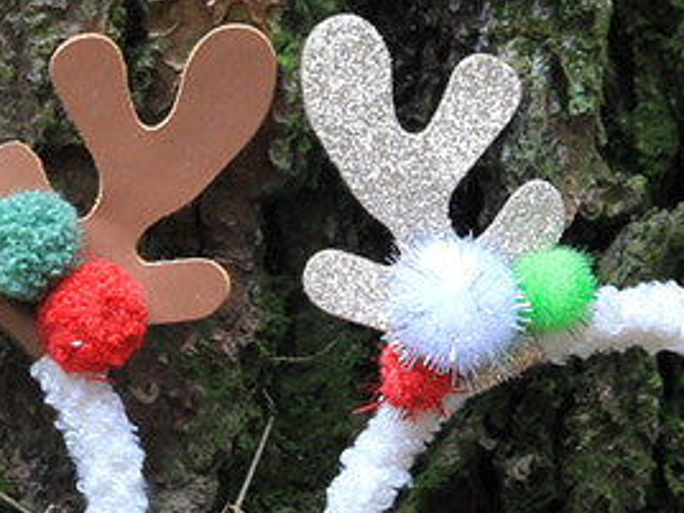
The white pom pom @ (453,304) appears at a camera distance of 67.8 cm.
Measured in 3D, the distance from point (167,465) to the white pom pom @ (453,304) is 9.4 cm.
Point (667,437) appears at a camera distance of 74.7 cm.
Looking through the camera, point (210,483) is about 73.0 cm away.
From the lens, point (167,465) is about 72.8 cm away.
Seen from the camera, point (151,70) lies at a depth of 70.6 cm.
